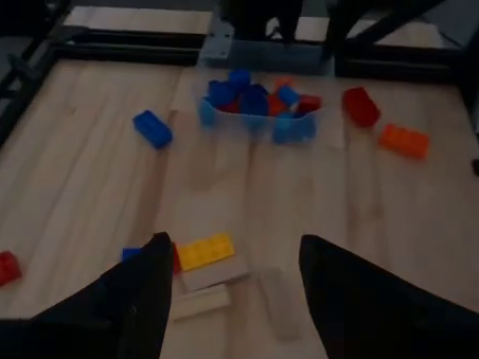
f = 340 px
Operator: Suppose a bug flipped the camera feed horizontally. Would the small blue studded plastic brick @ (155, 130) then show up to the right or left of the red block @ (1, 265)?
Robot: left
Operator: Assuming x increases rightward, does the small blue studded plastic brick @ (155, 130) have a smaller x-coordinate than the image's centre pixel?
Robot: yes
